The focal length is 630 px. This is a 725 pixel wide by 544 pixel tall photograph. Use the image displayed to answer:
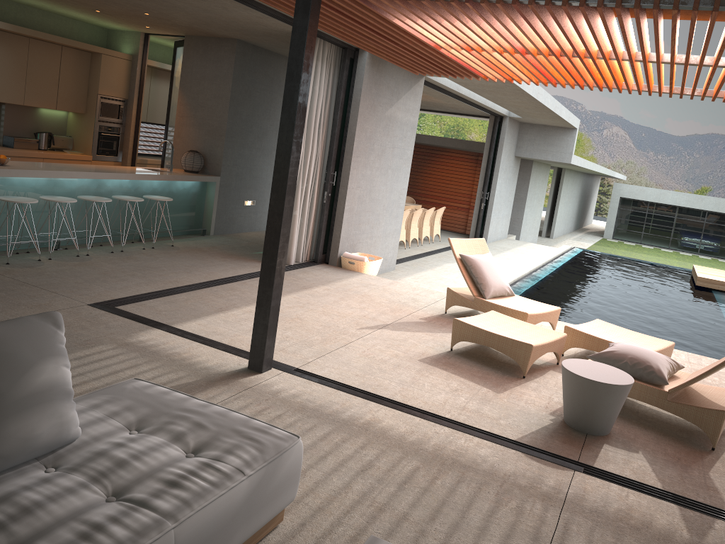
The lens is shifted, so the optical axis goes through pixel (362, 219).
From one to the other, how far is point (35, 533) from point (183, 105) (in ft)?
27.9

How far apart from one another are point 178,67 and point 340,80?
349 centimetres

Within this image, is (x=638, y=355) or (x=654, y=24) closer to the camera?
(x=654, y=24)

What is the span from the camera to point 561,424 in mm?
4285

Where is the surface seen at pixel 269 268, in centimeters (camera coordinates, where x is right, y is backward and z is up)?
(-64, -429, -33)

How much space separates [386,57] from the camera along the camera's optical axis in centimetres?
774

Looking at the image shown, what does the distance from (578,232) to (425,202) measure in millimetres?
13614

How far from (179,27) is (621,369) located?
24.2ft

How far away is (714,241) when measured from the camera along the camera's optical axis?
29.0 meters

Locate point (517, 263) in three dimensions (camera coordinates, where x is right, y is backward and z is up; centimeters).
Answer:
(336, -1353, -94)

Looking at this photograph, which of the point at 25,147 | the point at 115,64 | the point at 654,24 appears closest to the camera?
the point at 654,24

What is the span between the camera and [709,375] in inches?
167

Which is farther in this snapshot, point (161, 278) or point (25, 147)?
point (25, 147)

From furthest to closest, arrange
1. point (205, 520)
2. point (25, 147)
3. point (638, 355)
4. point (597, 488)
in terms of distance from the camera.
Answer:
point (25, 147), point (638, 355), point (597, 488), point (205, 520)

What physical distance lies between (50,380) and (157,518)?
0.65 m

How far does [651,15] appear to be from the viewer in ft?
15.6

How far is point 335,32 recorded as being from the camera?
636 cm

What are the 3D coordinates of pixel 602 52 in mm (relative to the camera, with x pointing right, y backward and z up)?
(2071, -5392, 1442)

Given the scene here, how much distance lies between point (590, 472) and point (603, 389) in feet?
2.15

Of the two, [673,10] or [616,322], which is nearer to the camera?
[673,10]

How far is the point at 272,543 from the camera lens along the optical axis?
256 cm

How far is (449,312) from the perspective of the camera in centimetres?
700

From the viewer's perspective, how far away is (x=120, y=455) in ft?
7.48
